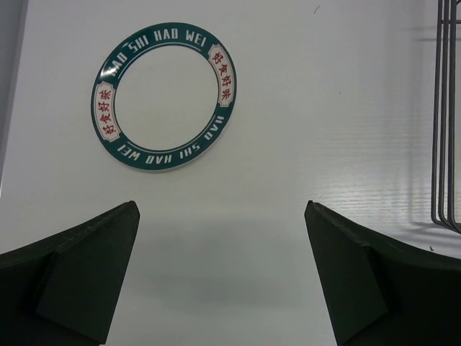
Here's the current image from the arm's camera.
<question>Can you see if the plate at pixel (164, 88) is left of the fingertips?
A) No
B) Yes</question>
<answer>B</answer>
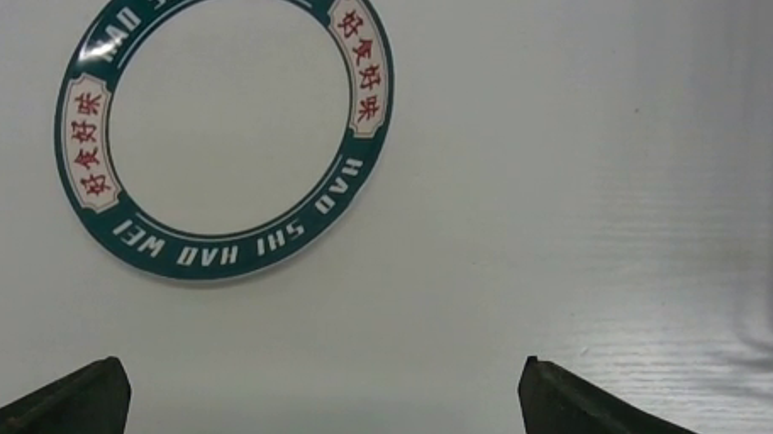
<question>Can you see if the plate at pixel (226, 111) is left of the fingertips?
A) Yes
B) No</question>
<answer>A</answer>
